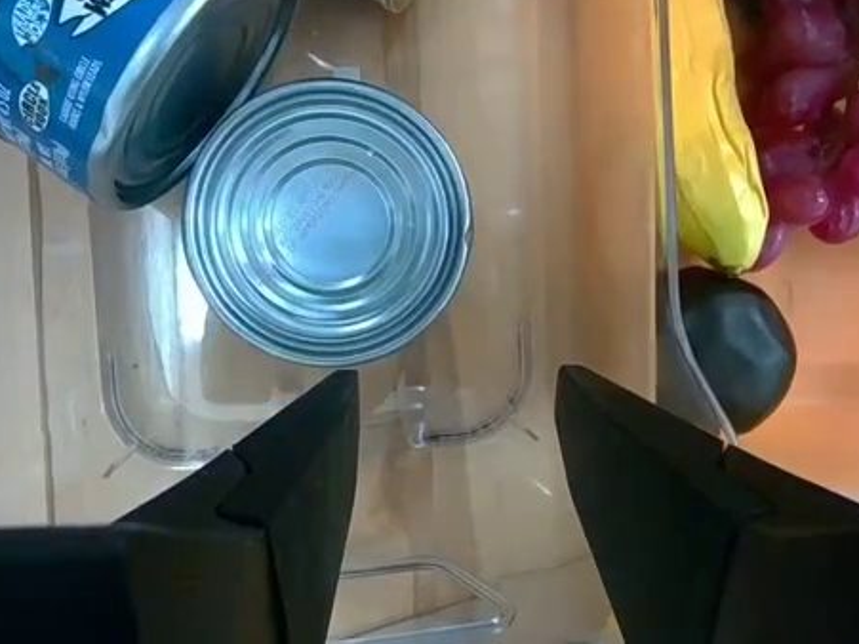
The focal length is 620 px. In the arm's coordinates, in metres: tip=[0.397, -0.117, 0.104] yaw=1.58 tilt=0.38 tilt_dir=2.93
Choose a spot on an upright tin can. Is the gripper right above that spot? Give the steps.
Upright tin can: pixel (328, 223)
Going straight down, the gripper lands at: (415, 354)
Error right in the picture ~ -0.029 m
Error up in the picture ~ 0.040 m
Picture right, in the arm's axes = (cos(yaw), sin(yaw)) = (cos(1.58), sin(1.58)) = (-0.009, 1.000)
Picture up, in the arm's axes = (-sin(yaw), cos(yaw)) = (-1.000, -0.009)
Move = error right * picture right + error up * picture up = -0.029 * (-0.009, 1.000) + 0.040 * (-1.000, -0.009) = (-0.040, -0.029) m
Target = tip + move = (0.397, -0.117) + (-0.040, -0.029) = (0.357, -0.146) m
Distance to move = sqrt((-0.040)**2 + (-0.029)**2) = 0.049 m
Lined up (within 0.02 m)? 0.049 >= 0.02, so no
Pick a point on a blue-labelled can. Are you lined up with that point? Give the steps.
Blue-labelled can: pixel (119, 73)
Going straight down, the gripper lands at: (415, 354)
Error right in the picture ~ -0.067 m
Error up in the picture ~ 0.064 m
Picture right, in the arm's axes = (cos(yaw), sin(yaw)) = (cos(1.58), sin(1.58)) = (-0.009, 1.000)
Picture up, in the arm's axes = (-sin(yaw), cos(yaw)) = (-1.000, -0.009)
Move = error right * picture right + error up * picture up = -0.067 * (-0.009, 1.000) + 0.064 * (-1.000, -0.009) = (-0.063, -0.068) m
Target = tip + move = (0.397, -0.117) + (-0.063, -0.068) = (0.334, -0.185) m
Distance to move = sqrt((-0.063)**2 + (-0.068)**2) = 0.093 m
Lined up (within 0.02 m)? 0.093 >= 0.02, so no
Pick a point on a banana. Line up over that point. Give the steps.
Banana: pixel (717, 149)
Going straight down, the gripper lands at: (415, 354)
Error right in the picture ~ 0.086 m
Error up in the picture ~ 0.063 m
Picture right, in the arm's axes = (cos(yaw), sin(yaw)) = (cos(1.58), sin(1.58)) = (-0.009, 1.000)
Picture up, in the arm's axes = (-sin(yaw), cos(yaw)) = (-1.000, -0.009)
Move = error right * picture right + error up * picture up = 0.086 * (-0.009, 1.000) + 0.063 * (-1.000, -0.009) = (-0.064, 0.085) m
Target = tip + move = (0.397, -0.117) + (-0.064, 0.085) = (0.333, -0.032) m
Distance to move = sqrt((-0.064)**2 + 0.085**2) = 0.106 m
Lined up before the move (within 0.02 m)? 0.106 >= 0.02, so no
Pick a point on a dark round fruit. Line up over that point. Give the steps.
Dark round fruit: pixel (736, 340)
Going straight down, the gripper lands at: (415, 354)
Error right in the picture ~ 0.090 m
Error up in the picture ~ 0.007 m
Picture right, in the arm's axes = (cos(yaw), sin(yaw)) = (cos(1.58), sin(1.58)) = (-0.009, 1.000)
Picture up, in the arm's axes = (-sin(yaw), cos(yaw)) = (-1.000, -0.009)
Move = error right * picture right + error up * picture up = 0.090 * (-0.009, 1.000) + 0.007 * (-1.000, -0.009) = (-0.008, 0.090) m
Target = tip + move = (0.397, -0.117) + (-0.008, 0.090) = (0.389, -0.027) m
Distance to move = sqrt((-0.008)**2 + 0.090**2) = 0.090 m
Lined up before the move (within 0.02 m)? 0.090 >= 0.02, so no
